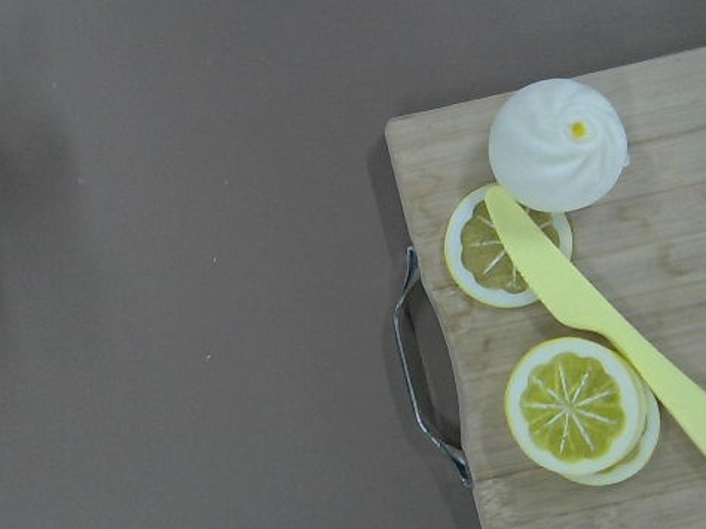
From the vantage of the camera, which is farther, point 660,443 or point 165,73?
point 165,73

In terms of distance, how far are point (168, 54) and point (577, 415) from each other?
259 mm

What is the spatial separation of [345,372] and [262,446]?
0.05 m

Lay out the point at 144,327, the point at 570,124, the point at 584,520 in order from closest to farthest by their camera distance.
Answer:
the point at 570,124 < the point at 584,520 < the point at 144,327

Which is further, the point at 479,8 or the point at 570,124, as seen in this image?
the point at 479,8

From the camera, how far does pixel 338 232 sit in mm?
339

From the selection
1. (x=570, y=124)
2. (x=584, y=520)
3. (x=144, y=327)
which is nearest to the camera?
(x=570, y=124)

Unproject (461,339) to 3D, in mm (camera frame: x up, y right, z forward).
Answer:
(-34, 49, 319)

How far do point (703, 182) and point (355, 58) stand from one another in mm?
175

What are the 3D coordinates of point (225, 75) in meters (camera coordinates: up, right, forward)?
(0.096, -0.064, 0.344)

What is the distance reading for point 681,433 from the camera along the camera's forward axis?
1.036 feet

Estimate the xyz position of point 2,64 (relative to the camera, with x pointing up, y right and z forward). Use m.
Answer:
(0.102, -0.179, 0.345)

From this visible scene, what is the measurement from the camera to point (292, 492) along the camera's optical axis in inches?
13.01

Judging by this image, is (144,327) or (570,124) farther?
(144,327)

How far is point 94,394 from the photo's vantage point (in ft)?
1.09

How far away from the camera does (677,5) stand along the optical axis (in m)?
0.35

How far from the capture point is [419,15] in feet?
1.14

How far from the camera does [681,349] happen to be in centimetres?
31.9

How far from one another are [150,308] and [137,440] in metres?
0.06

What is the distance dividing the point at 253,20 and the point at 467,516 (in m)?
0.26

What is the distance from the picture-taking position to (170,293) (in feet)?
1.11

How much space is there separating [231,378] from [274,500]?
0.200 ft

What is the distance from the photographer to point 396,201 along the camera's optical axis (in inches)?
13.38
